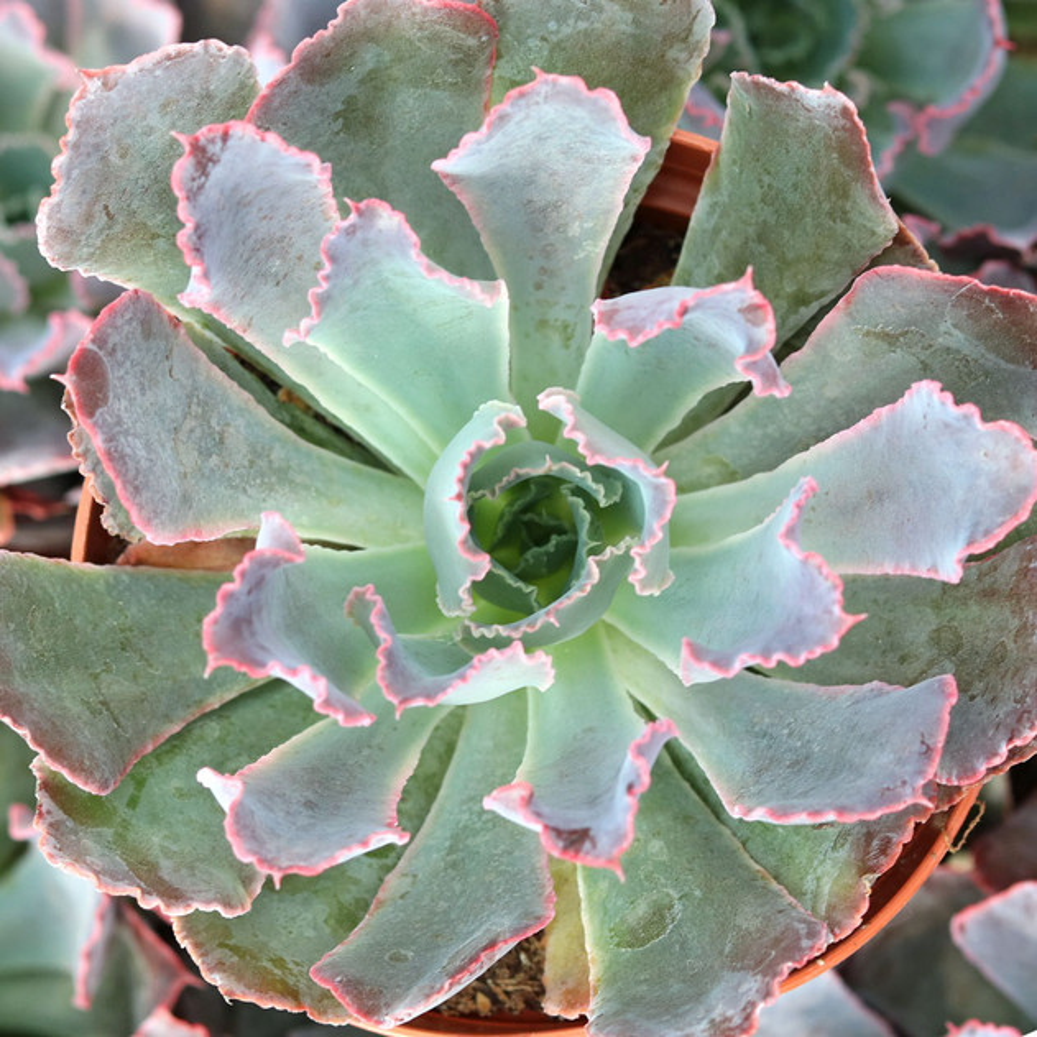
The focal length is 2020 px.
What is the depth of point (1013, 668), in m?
0.306
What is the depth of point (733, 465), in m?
0.331
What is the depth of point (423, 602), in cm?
32.2
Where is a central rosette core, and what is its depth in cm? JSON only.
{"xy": [541, 525], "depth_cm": 32.4}
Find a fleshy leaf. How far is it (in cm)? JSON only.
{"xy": [548, 214], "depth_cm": 30.7}
